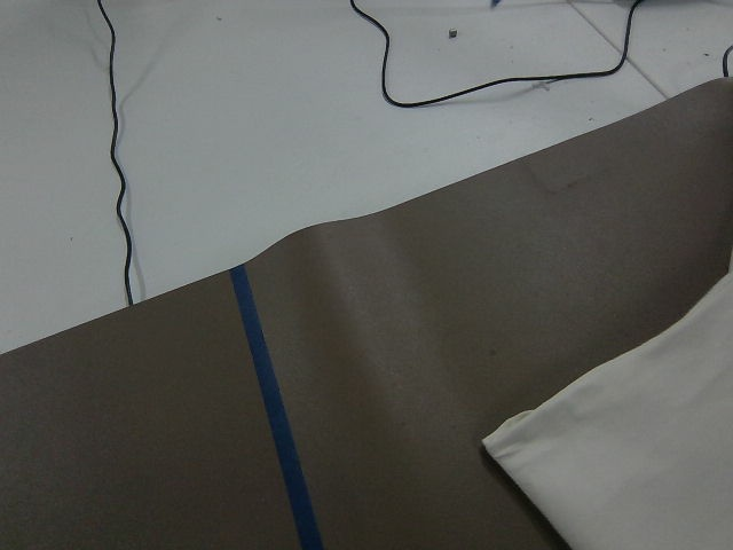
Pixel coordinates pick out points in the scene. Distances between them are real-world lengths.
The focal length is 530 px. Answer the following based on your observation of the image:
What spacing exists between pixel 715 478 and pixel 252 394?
0.230 m

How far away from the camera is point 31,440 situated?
29.9 cm

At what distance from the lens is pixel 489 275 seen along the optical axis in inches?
12.27

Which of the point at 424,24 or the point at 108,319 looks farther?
the point at 424,24

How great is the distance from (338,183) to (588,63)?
282mm

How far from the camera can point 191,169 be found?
535mm

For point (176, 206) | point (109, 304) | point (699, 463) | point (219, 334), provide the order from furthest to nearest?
point (176, 206)
point (109, 304)
point (219, 334)
point (699, 463)

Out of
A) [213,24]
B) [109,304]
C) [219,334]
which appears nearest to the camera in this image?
[219,334]

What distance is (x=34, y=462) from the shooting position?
293 mm

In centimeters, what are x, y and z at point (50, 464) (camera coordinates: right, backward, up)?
(-17.3, -29.1, -10.2)

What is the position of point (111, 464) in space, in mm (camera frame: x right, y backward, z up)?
(-137, -286, -100)

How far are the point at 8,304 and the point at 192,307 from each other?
0.876 feet

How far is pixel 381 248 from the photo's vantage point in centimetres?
33.1

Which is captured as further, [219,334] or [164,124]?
[164,124]

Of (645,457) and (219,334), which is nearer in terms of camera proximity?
(645,457)

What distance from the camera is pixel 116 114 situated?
595 mm

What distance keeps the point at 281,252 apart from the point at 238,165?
0.224 metres

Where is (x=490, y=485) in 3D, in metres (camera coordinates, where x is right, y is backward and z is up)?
(0.059, -0.255, -0.099)

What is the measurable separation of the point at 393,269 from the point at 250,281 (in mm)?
90

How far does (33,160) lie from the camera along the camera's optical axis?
0.575 metres

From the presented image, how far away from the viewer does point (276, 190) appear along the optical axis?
506 millimetres

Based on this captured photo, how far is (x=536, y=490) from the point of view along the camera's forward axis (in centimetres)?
25.0

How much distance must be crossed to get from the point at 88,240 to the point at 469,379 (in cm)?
40.0
